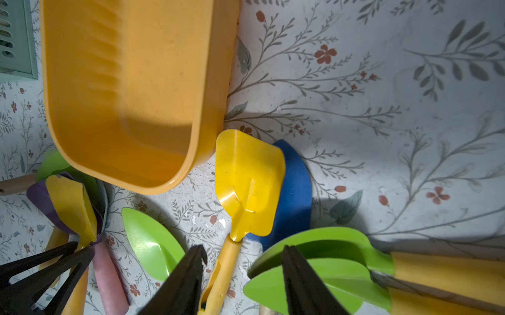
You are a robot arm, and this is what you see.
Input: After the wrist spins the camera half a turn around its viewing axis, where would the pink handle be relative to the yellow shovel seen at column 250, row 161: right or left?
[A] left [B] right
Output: B
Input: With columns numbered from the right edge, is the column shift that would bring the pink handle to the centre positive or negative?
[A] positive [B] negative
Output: B
